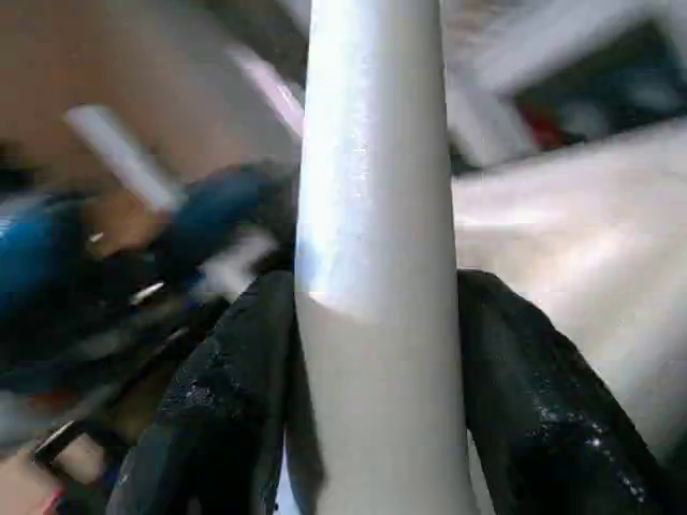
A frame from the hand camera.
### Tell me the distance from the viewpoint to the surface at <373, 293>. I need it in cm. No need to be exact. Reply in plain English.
The surface at <373, 293> is at a depth of 8 cm.

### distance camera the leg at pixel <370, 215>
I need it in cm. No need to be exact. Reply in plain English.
The leg at pixel <370, 215> is at a depth of 9 cm.

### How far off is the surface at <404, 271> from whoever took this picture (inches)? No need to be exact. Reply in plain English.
The distance from the camera to the surface at <404, 271> is 3 in.

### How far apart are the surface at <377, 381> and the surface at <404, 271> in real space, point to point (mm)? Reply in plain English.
As the crow flies, the surface at <377, 381> to the surface at <404, 271> is 22 mm.

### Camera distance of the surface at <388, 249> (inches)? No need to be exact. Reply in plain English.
Along the camera's viewing axis, the surface at <388, 249> is 3 in out.

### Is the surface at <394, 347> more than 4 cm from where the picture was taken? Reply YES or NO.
YES

